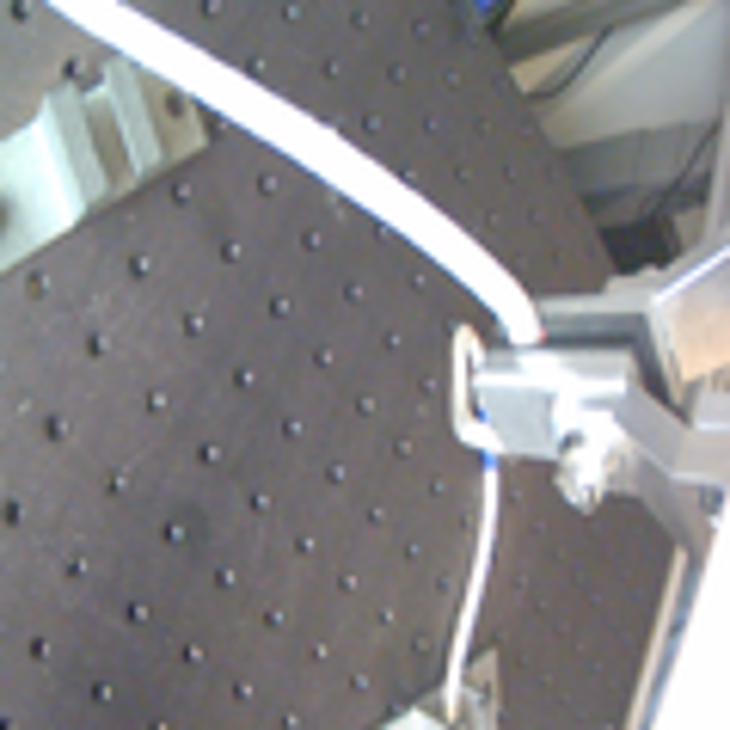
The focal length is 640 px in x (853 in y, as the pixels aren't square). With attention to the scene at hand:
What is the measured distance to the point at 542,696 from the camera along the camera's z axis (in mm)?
347

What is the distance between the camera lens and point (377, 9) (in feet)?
0.890

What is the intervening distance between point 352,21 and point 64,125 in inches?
5.67

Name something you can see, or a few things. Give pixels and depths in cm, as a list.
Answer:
- clip (46, 174): 18.9 cm

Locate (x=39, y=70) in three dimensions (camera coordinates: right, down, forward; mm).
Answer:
(-108, -73, 189)

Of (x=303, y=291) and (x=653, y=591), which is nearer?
(x=303, y=291)

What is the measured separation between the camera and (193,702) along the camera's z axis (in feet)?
0.733

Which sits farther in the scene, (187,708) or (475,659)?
(475,659)

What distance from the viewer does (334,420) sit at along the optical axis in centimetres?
26.0

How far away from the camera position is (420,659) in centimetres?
29.0

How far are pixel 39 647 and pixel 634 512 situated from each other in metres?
0.359

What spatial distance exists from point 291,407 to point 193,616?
71 millimetres

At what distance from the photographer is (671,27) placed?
69.8cm

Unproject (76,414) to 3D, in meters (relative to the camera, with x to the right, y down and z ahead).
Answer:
(-0.095, 0.012, 0.199)

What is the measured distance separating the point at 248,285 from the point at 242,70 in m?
0.062

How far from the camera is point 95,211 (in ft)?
0.639

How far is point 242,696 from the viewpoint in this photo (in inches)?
9.31

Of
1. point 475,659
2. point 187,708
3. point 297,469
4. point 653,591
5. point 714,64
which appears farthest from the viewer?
point 714,64
